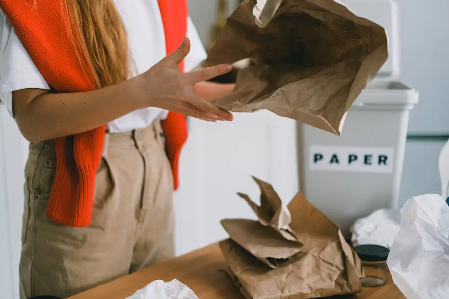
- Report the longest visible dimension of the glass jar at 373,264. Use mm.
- About 78 mm.
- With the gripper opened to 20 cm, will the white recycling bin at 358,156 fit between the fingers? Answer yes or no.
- No.
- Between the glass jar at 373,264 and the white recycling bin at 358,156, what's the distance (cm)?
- About 26.7 cm.
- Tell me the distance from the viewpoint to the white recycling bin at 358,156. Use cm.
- Its depth is about 151.4 cm.
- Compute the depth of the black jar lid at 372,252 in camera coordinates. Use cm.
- Estimated at 133.8 cm.
